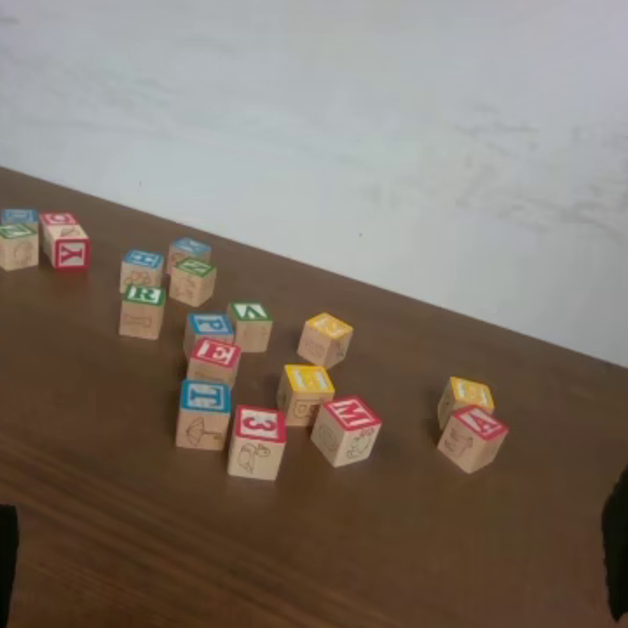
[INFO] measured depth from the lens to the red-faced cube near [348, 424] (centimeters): 35.6
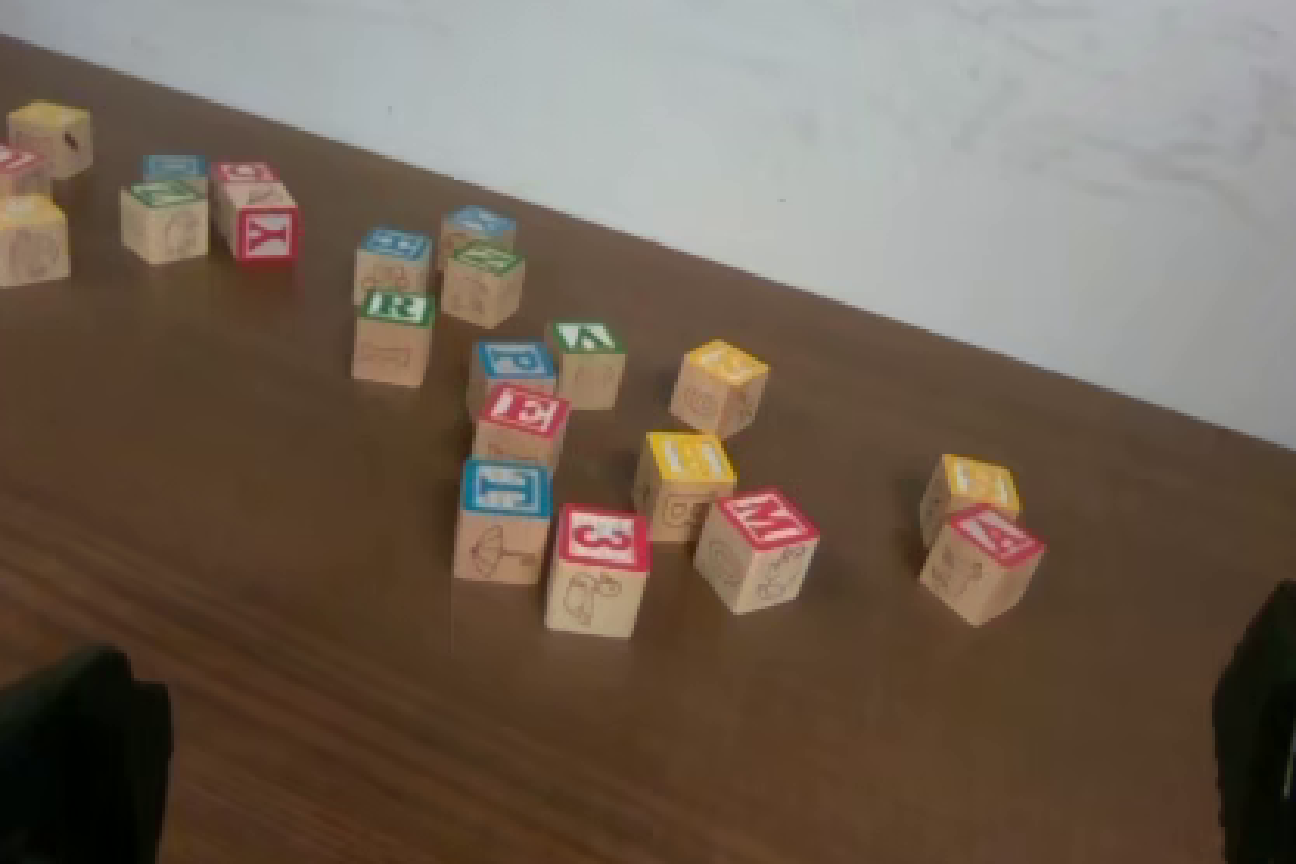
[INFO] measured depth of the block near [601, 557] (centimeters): 33.0
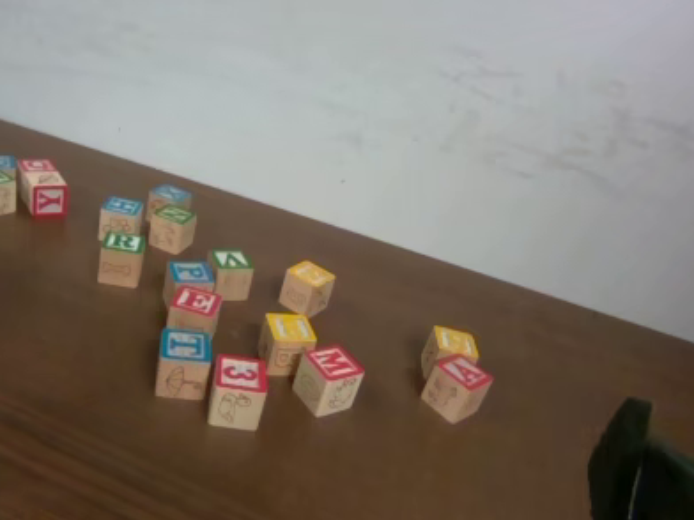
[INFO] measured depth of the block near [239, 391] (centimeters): 32.7
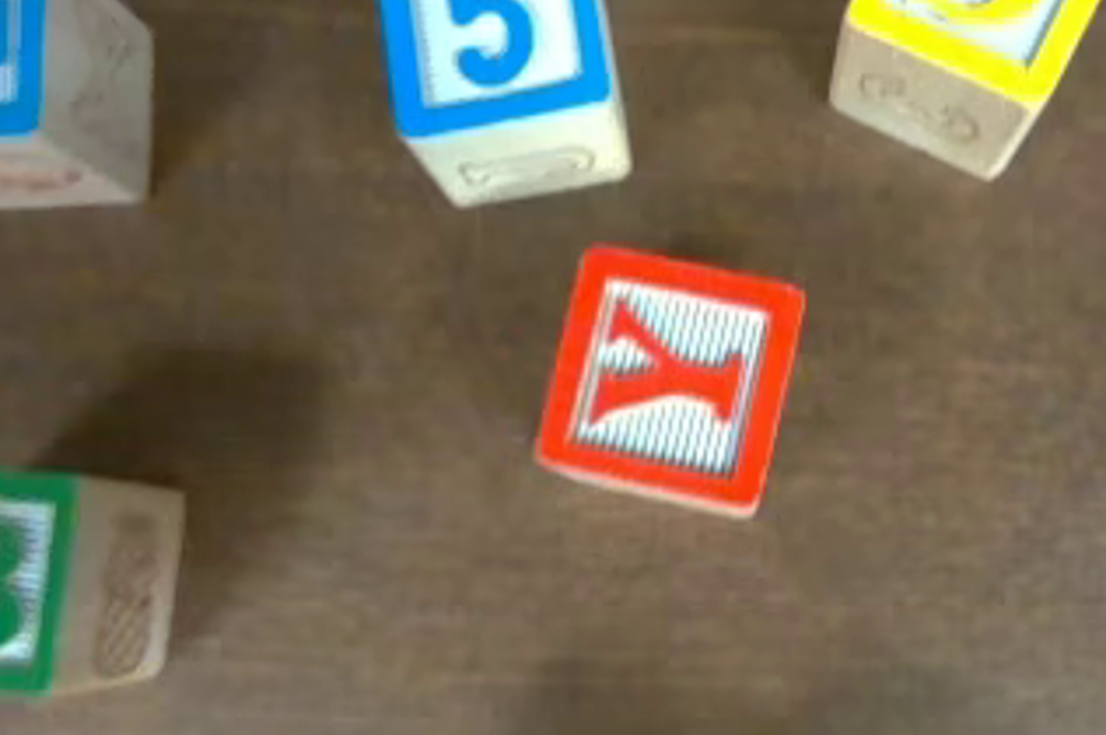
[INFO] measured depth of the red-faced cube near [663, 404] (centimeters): 15.0
